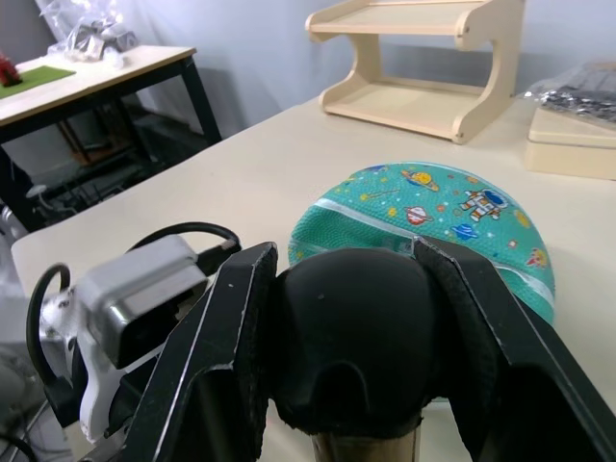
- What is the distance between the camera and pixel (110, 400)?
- Somewhere near 16.7 cm.
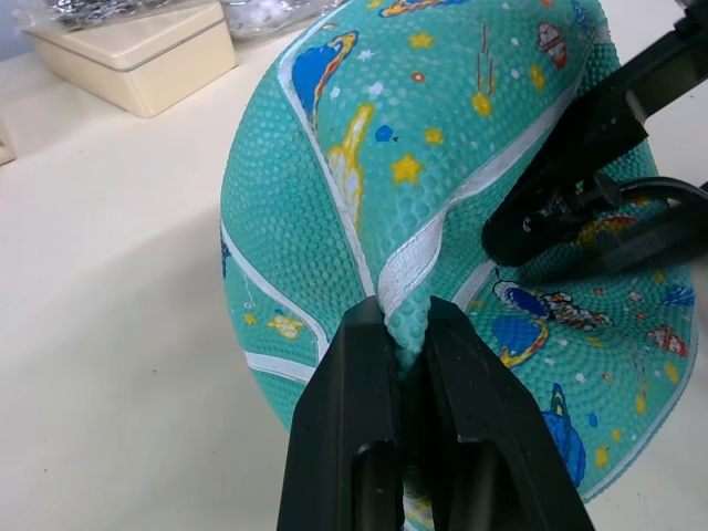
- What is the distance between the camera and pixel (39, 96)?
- Somewhere near 39.7 cm.
